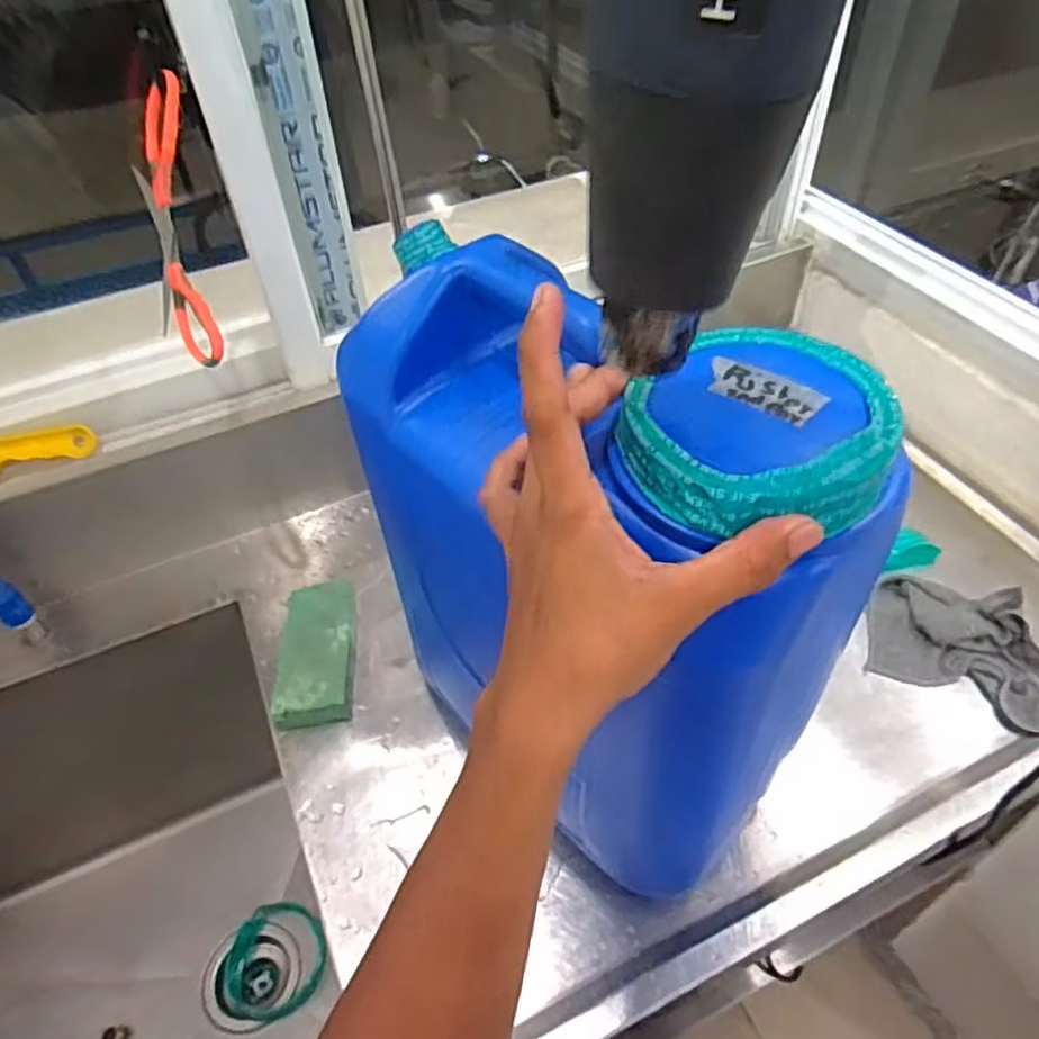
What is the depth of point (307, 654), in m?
0.715
